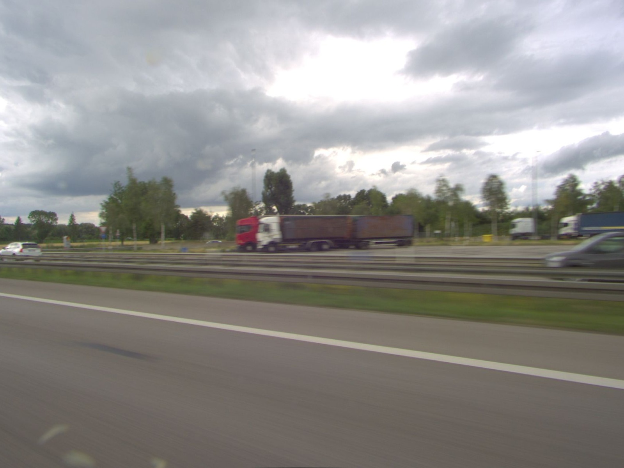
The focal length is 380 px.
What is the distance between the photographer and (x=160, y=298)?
10.4m

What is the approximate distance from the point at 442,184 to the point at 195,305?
50962 millimetres

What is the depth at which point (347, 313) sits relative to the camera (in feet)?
27.3

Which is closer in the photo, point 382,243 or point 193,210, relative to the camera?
point 382,243

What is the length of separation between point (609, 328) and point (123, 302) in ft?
33.9

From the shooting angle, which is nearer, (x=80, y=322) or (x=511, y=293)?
(x=80, y=322)

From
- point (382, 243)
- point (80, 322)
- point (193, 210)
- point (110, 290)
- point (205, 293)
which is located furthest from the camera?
point (193, 210)

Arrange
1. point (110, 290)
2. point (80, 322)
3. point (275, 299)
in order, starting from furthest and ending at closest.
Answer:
point (110, 290)
point (275, 299)
point (80, 322)

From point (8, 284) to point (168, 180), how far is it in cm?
3758

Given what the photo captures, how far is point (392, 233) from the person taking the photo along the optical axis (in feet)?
144

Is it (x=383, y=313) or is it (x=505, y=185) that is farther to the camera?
(x=505, y=185)

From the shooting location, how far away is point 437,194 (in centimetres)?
5311

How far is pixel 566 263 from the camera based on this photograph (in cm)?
1312

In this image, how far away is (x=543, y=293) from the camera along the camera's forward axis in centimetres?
733

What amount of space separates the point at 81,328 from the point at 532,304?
1069 cm

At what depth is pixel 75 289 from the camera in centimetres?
1224

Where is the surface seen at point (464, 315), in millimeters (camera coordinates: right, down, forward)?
(3026, 1564, 7720)

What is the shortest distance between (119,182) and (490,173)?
64.5 meters

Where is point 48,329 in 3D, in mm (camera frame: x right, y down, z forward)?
(-4639, 1613, 6544)

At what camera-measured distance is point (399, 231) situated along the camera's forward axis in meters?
44.2

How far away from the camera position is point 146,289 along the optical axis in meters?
12.3

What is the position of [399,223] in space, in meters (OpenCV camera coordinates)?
(10.03, -1.12, 44.17)

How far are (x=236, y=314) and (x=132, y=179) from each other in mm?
50564
